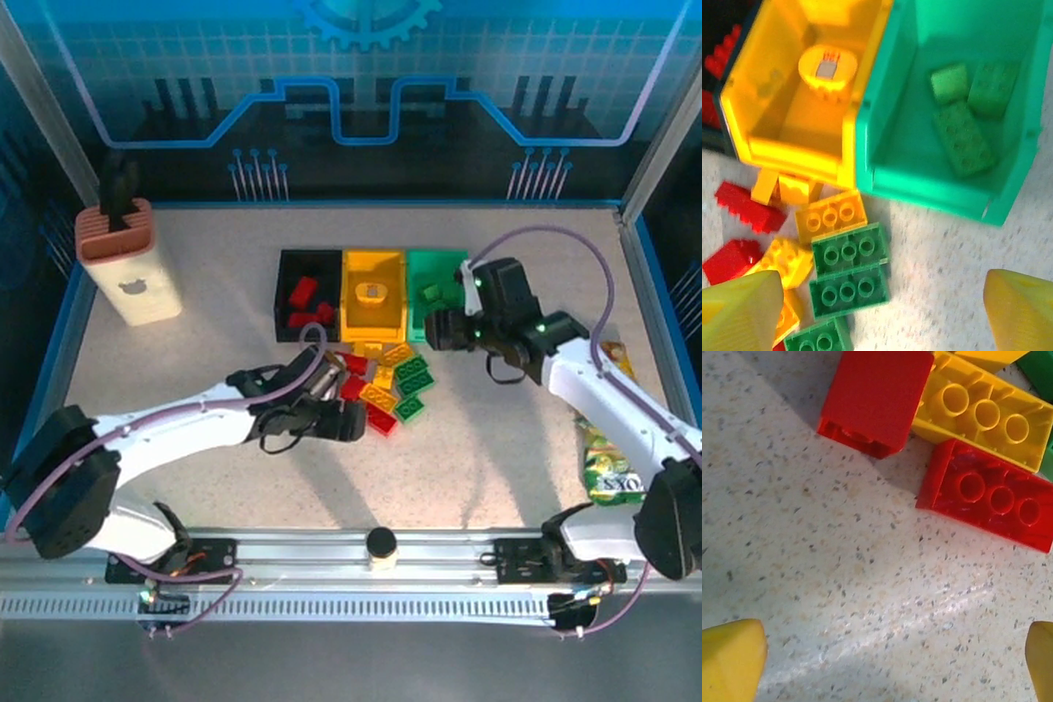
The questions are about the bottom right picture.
The distance from the camera to the spot at pixel (712, 540) is 134 millimetres.
Comparing the tipped red brick seen at (876, 387) and the yellow brick seen at (983, 408), the smaller distance from the camera belongs to the tipped red brick.
From where the picture was taken, the flat red brick seen at (991, 495) is about 142 millimetres away.
